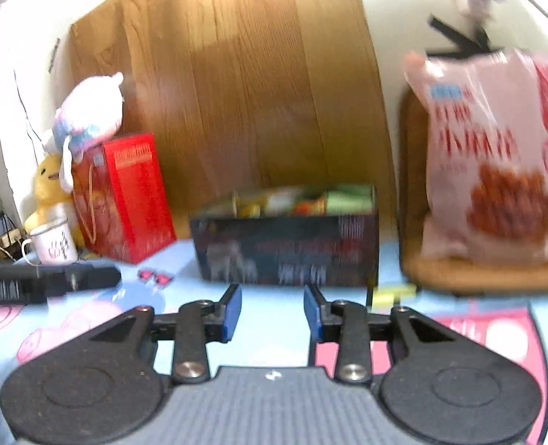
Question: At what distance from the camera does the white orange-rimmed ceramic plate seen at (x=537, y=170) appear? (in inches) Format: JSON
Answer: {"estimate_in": null}

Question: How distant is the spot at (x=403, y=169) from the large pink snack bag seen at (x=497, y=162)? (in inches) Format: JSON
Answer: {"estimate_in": 5.5}

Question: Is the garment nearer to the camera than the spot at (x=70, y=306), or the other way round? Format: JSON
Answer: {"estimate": null}

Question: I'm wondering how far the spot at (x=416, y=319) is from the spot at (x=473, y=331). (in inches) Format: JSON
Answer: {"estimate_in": 6.0}

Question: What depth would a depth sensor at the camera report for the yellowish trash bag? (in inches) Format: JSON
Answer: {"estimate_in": null}

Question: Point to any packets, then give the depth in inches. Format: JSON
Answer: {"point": [304, 201], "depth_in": 14.5}

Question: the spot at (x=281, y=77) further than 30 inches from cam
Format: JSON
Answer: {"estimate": false}

